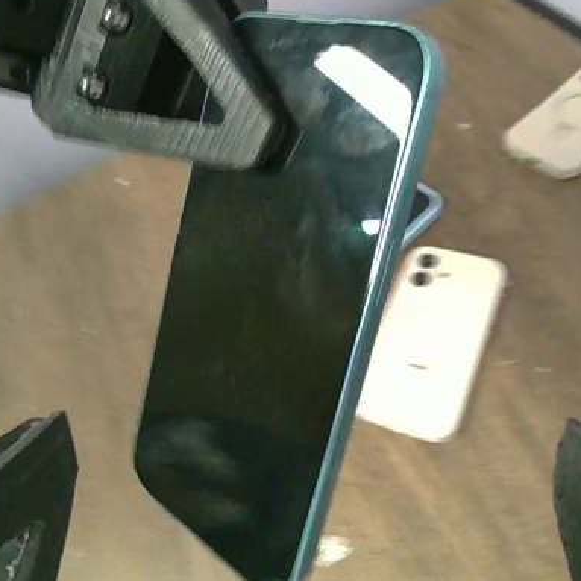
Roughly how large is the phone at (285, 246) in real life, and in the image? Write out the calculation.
True size ≈ 14.3 cm
Endpoints: (205, 541), (348, 19)
Size in the image = √((348 - 205)² + (541 - 19)²) = 541 px
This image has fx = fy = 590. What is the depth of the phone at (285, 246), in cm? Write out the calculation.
Distance from the camera = focal length × true size / size in the image = 590 × 14.3 / 541 = 15.6 cm
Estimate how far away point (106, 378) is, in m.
0.495
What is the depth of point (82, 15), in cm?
17.0
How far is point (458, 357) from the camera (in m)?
0.422
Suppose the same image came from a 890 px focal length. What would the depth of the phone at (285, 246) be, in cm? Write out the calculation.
Distance from the camera = focal length × true size / size in the image = 890 × 14.3 / 541 = 23.5 cm
